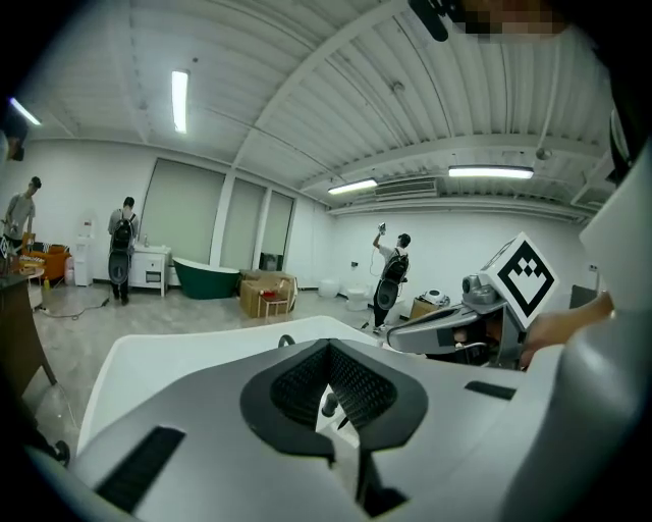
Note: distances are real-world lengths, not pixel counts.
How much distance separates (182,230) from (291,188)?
2.643 metres

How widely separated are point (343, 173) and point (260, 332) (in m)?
2.875

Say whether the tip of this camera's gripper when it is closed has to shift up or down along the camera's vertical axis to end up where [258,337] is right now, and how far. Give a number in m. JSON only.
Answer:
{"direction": "down", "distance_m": 0.429}

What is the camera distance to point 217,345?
716 mm

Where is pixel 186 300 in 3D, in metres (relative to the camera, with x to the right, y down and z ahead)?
(-2.386, 0.643, 2.103)

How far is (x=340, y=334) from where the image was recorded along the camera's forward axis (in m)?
1.198

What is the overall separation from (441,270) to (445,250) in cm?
43.1

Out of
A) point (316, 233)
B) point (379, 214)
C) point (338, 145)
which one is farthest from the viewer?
point (316, 233)

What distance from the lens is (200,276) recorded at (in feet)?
7.239

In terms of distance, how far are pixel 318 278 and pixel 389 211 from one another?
9.380 ft

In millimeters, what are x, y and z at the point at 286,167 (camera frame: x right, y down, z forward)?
(-833, -2084, 2999)

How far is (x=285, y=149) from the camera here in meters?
2.357

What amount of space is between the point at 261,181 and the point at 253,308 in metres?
2.898

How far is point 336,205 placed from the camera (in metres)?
4.621

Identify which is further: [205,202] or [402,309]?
[402,309]

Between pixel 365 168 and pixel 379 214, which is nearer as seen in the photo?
pixel 365 168

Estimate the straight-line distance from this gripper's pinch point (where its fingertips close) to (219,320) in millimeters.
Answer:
2428

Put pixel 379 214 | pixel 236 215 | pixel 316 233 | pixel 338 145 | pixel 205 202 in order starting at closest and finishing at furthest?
pixel 338 145
pixel 205 202
pixel 236 215
pixel 379 214
pixel 316 233

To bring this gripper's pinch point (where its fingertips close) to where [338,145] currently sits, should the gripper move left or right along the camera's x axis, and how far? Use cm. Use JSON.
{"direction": "right", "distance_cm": 21.2}

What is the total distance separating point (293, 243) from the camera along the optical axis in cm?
414.5

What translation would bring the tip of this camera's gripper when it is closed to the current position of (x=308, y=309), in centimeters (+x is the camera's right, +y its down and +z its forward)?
(-36.0, 91.7, 302.9)

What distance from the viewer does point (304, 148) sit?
230.6cm

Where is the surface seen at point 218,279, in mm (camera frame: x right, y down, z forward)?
(-1949, 307, 2492)

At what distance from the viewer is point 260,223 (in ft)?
11.421

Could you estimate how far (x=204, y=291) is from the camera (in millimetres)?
2318

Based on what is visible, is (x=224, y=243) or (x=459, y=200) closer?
(x=459, y=200)

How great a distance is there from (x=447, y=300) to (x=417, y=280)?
2.896 ft
